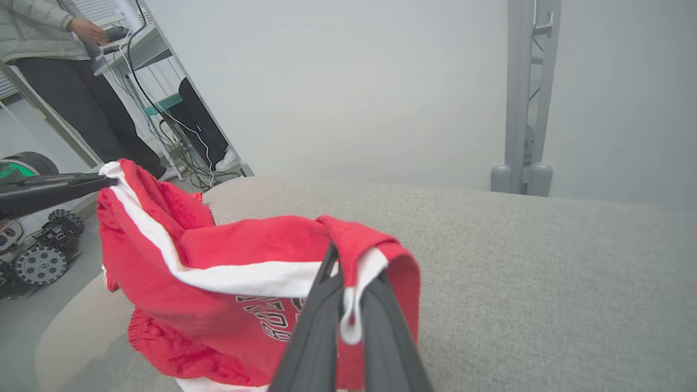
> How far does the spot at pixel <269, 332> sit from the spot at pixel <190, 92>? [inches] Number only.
64.8
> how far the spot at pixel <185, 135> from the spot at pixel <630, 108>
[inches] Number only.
72.4
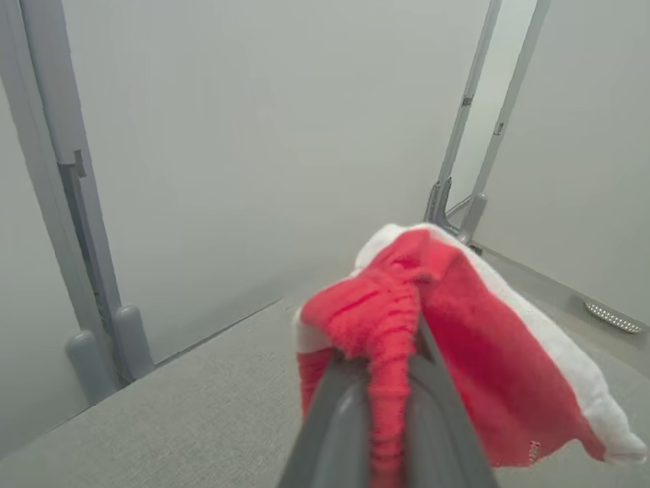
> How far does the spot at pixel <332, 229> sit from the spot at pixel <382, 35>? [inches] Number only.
16.8
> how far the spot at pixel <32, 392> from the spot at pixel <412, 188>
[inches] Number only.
37.9
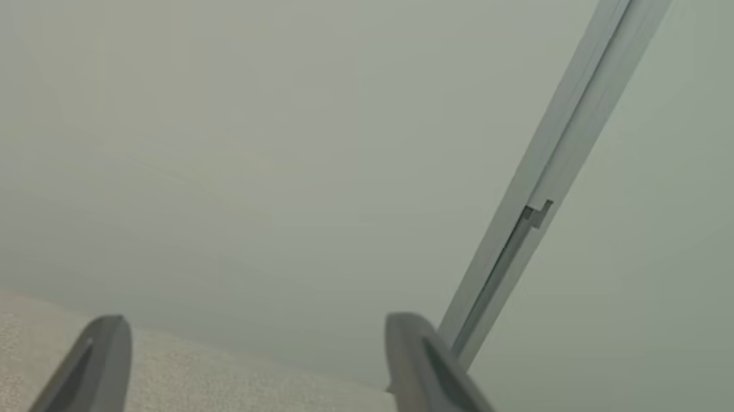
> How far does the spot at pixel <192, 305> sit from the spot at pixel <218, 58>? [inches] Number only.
10.8
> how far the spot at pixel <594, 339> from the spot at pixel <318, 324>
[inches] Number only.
13.7
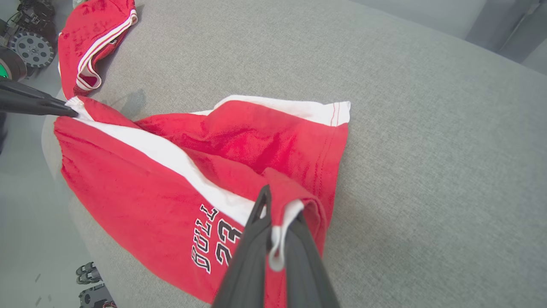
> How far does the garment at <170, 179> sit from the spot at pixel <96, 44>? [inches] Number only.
13.7
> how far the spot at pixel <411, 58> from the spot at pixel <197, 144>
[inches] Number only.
9.1
